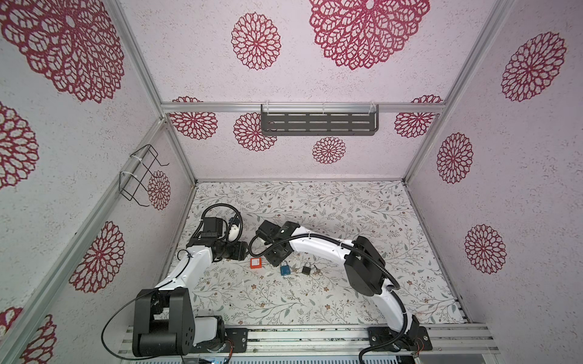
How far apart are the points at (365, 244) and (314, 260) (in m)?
0.42
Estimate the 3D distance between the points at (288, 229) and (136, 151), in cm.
61.9
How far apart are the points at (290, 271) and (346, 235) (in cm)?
30.3
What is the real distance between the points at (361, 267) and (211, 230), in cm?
45.0
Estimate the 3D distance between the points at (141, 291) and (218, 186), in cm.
81.9
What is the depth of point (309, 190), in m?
1.20
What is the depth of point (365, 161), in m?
1.20
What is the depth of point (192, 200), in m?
1.17
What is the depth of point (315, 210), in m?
1.11
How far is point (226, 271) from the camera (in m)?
0.91
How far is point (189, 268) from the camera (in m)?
0.52
